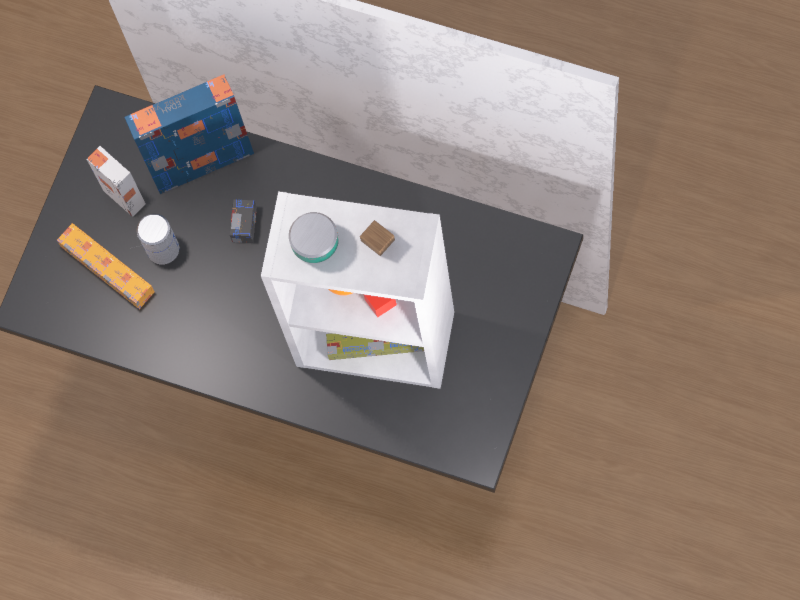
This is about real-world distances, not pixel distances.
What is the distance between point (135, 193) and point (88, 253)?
15.2 centimetres

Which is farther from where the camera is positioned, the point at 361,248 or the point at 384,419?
the point at 384,419

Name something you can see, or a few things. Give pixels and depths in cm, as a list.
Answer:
- box [190, 134]: 436.1 cm

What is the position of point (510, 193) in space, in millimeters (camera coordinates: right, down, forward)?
(238, -229, 4835)

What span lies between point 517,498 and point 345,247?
150.9 cm

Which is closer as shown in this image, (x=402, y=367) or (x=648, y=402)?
(x=402, y=367)

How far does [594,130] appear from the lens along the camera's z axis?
4.349m

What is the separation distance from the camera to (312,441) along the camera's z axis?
5341 mm

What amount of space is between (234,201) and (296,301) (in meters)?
0.409

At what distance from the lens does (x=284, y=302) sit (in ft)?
13.374

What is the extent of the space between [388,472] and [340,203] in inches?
58.53

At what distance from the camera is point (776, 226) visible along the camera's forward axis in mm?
5431

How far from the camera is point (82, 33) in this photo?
573.0cm

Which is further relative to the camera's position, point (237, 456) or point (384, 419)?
point (237, 456)

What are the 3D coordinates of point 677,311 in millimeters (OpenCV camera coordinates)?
(665, 28, 5380)

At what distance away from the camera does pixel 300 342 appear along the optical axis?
4.315 meters

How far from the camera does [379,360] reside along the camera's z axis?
14.395 ft

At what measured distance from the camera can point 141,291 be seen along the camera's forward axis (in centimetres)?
444.4
